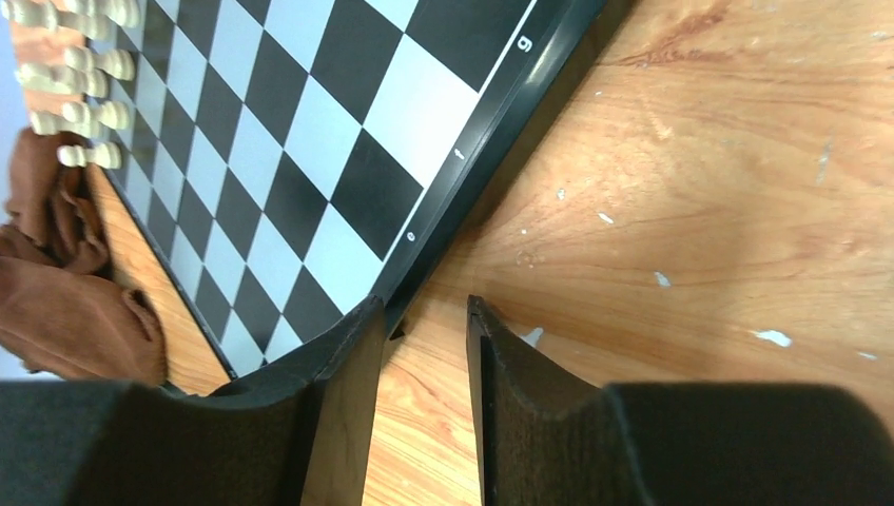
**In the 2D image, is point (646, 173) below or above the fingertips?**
Above.

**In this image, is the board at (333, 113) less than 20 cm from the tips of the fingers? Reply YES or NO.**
YES.

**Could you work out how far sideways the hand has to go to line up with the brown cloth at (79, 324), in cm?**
26.4 cm left.

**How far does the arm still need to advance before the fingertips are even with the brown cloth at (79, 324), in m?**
0.091 m.

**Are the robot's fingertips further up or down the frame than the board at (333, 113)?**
Down.

